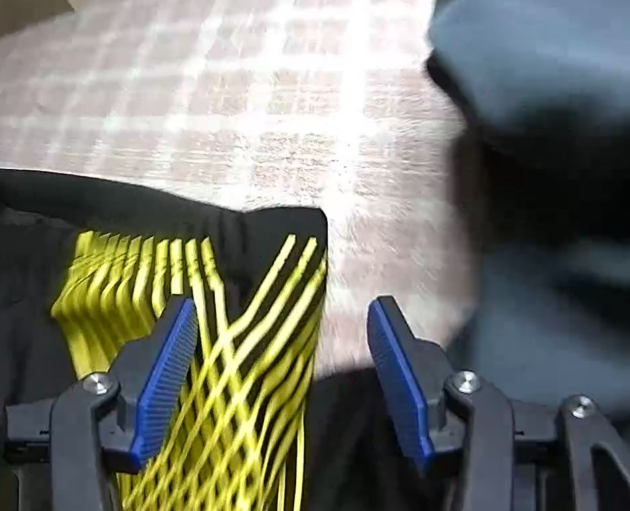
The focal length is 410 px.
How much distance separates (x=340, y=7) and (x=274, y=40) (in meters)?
0.05

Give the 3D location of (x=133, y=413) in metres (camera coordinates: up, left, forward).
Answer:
(-0.032, 0.035, 0.071)

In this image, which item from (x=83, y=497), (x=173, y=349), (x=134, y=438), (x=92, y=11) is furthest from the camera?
(x=92, y=11)

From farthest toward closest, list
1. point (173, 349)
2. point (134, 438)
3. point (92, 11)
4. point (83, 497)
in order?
point (92, 11), point (173, 349), point (134, 438), point (83, 497)

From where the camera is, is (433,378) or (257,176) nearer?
(433,378)

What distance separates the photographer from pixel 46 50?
281 millimetres

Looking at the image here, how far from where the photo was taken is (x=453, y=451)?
6.7 cm

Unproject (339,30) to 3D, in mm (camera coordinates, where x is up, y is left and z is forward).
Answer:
(134, -17, 220)

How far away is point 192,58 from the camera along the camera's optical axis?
0.24 meters

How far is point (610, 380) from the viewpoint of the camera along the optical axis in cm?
10.5

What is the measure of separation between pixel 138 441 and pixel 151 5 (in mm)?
320

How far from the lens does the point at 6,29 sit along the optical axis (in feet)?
1.00

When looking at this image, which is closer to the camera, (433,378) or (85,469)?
(85,469)

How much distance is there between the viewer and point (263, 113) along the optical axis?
21.7cm

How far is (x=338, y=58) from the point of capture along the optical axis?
0.22 meters

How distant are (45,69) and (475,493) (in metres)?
0.39

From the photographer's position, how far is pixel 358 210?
194 millimetres

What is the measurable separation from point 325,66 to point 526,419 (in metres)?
0.20

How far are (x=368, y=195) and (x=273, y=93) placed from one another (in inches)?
3.26

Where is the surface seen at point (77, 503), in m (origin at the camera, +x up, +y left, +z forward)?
(-0.039, 0.033, 0.045)

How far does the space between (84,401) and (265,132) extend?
0.17m

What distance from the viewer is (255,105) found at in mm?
219

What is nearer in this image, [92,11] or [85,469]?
[85,469]
